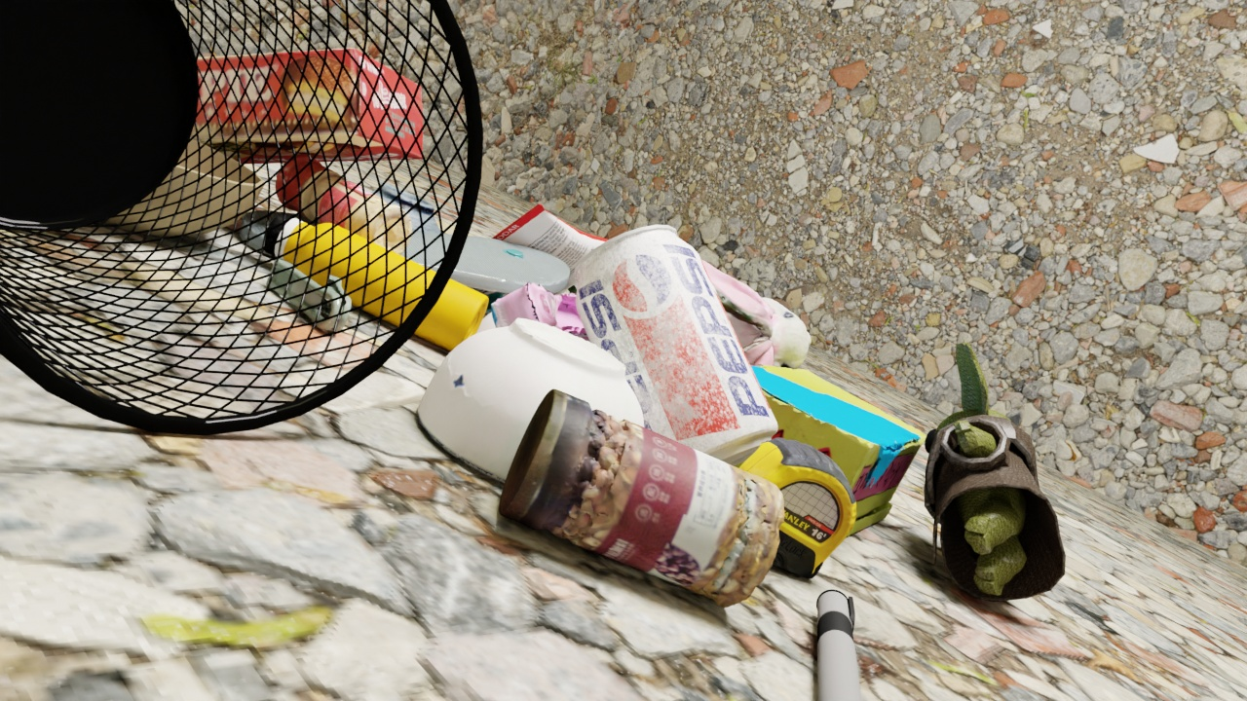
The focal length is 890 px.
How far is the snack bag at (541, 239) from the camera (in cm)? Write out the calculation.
Opposite edges: (467, 239), (605, 239)
Physical size ≈ 13.0 cm
Size in pixels = 605 − 467 = 138 px
Distance from the camera = focal length × physical size / size in pixels = 890 × 13.0 / 138 = 83.8 cm
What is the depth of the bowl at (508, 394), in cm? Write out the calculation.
Opposite edges: (428, 435), (618, 360)
Physical size ≈ 10.1 cm
Size in pixels = √((618 − 428)² + (435 − 360)²) = 204 px
Distance from the camera = focal length × physical size / size in pixels = 890 × 10.1 / 204 = 44.1 cm
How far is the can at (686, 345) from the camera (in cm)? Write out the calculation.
Opposite edges: (619, 234), (735, 464)
Physical size ≈ 14.7 cm
Size in pixels = √((735 − 619)² + (464 − 234)²) = 258 px
Distance from the camera = focal length × physical size / size in pixels = 890 × 14.7 / 258 = 50.7 cm
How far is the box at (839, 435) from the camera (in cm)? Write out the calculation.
Opposite edges: (752, 368), (915, 456)
Physical size ≈ 13.0 cm
Size in pixels = √((915 − 752)² + (456 − 368)²) = 185 px
Distance from the camera = focal length × physical size / size in pixels = 890 × 13.0 / 185 = 62.5 cm
